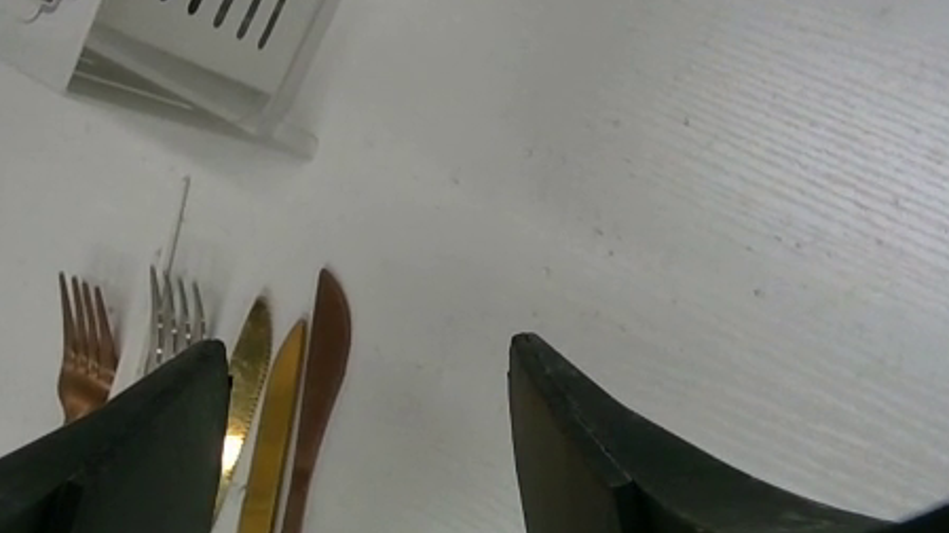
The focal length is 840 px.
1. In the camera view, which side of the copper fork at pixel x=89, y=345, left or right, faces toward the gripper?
right
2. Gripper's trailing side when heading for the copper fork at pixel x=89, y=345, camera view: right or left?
right
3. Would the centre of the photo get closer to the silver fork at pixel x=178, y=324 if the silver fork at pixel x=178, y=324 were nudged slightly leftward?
no
